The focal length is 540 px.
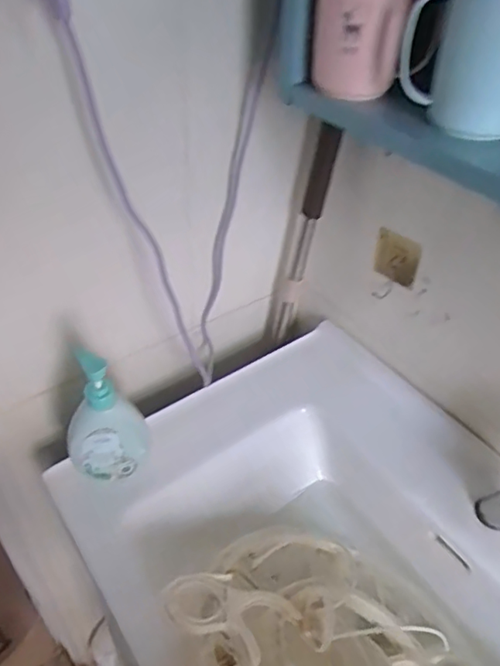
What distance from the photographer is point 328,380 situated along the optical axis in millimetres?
776

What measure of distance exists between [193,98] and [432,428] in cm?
49.5

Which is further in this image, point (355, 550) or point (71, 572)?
point (71, 572)

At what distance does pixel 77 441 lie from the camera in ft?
1.94

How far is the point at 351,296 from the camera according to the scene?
29.52 inches

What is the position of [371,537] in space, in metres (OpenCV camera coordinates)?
(0.156, 0.264, 0.704)

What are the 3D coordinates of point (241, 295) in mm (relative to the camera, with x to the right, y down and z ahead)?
(-13, -54, 793)

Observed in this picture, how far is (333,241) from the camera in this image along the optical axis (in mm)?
730

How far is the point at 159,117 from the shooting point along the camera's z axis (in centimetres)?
53.5

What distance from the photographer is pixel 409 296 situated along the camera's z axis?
70.2cm

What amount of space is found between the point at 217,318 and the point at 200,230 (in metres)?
0.17

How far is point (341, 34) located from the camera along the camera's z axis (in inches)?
17.56

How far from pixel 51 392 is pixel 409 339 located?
18.76 inches

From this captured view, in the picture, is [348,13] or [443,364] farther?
[443,364]

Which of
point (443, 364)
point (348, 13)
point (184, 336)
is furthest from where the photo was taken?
point (184, 336)

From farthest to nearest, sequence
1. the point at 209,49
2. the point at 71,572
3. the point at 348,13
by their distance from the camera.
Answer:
the point at 71,572, the point at 209,49, the point at 348,13

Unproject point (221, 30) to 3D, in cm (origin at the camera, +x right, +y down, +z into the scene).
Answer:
(-3.0, -32.0, 57.8)

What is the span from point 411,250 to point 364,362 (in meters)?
0.18

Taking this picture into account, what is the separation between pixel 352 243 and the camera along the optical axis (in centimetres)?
71.8

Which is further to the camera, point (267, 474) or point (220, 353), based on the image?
point (220, 353)

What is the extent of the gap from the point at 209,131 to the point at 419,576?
1.892 ft

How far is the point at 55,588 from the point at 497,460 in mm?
841

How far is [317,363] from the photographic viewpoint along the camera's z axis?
2.598 feet
